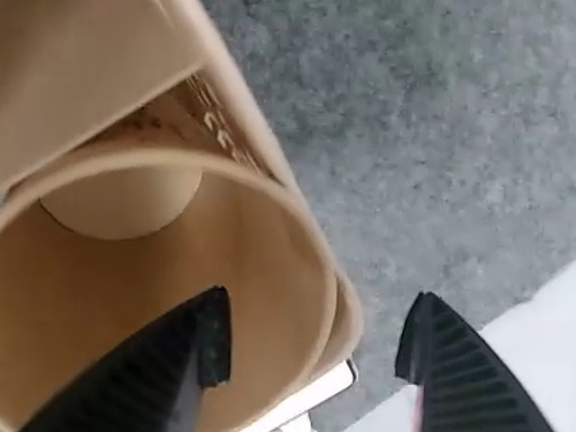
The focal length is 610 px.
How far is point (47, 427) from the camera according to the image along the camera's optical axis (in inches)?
3.45

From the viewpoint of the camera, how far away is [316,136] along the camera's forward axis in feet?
0.99

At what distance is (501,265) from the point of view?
41.4cm

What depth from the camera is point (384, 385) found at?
0.44 m

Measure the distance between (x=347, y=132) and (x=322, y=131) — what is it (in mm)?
15

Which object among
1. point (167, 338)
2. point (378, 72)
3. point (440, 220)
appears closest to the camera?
point (167, 338)

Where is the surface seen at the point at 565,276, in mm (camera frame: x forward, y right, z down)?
(451, 204, 45)

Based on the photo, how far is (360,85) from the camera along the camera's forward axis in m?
0.29

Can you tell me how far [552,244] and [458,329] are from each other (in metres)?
0.34

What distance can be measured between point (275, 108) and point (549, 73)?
0.531 feet

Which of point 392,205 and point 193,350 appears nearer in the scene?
point 193,350

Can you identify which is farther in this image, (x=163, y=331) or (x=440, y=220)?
(x=440, y=220)

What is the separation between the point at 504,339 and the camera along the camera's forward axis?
1.540 ft

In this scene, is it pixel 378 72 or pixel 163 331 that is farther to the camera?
pixel 378 72

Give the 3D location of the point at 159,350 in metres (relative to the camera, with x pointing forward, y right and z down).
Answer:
(0.109, -0.023, 0.024)

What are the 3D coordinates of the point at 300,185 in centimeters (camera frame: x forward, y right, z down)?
(31.4, 0.7, -1.6)

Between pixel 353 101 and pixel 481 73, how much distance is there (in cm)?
7.4

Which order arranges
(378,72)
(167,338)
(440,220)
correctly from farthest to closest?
(440,220), (378,72), (167,338)

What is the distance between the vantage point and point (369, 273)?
370 millimetres

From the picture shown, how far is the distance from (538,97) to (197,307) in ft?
0.94

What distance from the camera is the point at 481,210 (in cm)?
37.7

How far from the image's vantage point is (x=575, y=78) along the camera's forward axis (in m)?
0.35

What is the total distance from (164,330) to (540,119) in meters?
0.30
